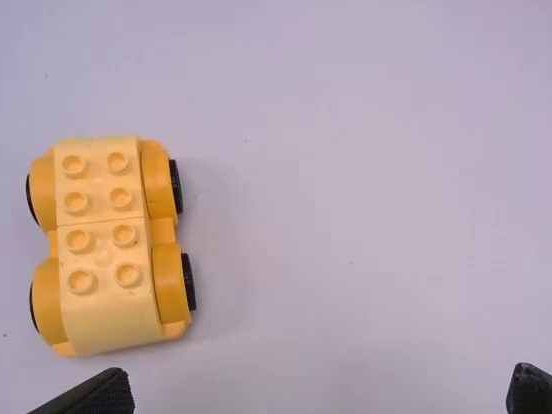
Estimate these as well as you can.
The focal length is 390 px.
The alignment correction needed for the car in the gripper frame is 0.081 meters to the left and 0.005 meters up.
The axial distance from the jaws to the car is 0.063 meters.
